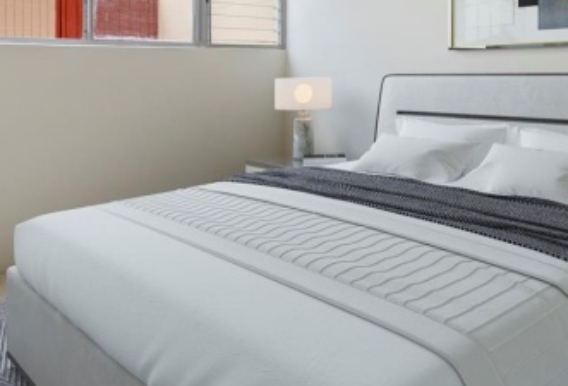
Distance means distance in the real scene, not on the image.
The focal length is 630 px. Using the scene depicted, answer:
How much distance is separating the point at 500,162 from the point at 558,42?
3.20ft

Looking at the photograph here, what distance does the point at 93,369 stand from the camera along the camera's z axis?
6.69 ft

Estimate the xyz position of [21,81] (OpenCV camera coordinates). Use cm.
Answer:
(-154, -69, 385)

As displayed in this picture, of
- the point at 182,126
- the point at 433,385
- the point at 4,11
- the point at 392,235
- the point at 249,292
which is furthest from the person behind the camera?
the point at 182,126

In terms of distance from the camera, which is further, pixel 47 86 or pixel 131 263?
pixel 47 86

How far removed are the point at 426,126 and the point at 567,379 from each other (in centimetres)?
220

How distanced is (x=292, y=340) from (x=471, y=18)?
9.37ft

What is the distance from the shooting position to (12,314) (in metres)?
2.68

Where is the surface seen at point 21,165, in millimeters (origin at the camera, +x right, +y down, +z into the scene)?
(-1543, -198, 3948)

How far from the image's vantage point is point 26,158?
396 cm

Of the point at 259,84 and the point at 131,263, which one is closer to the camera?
the point at 131,263

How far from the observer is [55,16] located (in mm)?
4009

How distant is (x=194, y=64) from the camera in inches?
180

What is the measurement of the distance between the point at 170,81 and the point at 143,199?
1.86 metres

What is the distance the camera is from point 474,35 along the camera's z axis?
3.67 meters

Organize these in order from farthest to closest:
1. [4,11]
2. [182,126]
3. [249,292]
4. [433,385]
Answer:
[182,126] → [4,11] → [249,292] → [433,385]

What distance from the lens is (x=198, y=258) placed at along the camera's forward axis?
78.2 inches

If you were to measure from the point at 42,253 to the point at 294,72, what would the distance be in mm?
3074

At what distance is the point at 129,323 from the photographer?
1844mm

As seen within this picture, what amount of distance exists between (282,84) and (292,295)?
2852mm

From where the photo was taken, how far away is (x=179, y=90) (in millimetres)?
4529

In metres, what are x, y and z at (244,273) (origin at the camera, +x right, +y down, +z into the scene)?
(-0.10, 0.21, 1.84)
